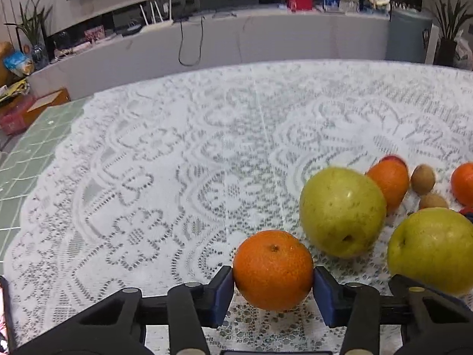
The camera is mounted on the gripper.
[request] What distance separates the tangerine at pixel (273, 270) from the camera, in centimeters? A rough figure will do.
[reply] around 13 centimeters
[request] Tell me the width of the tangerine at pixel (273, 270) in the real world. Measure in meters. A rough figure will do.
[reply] around 0.04 meters
